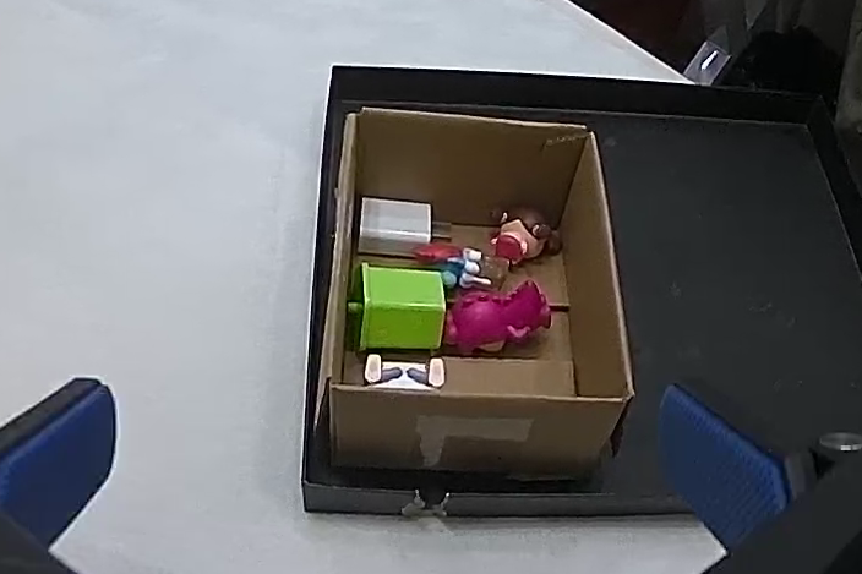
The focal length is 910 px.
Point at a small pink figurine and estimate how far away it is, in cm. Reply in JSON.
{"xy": [485, 320], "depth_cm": 52.3}
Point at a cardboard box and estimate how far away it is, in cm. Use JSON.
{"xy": [539, 408], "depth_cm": 42.3}
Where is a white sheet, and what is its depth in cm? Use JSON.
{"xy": [77, 110], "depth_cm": 68.1}
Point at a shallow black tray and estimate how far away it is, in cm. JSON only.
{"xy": [791, 320], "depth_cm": 58.1}
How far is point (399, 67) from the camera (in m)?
0.69
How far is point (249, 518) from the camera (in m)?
0.46
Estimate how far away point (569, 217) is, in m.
0.58
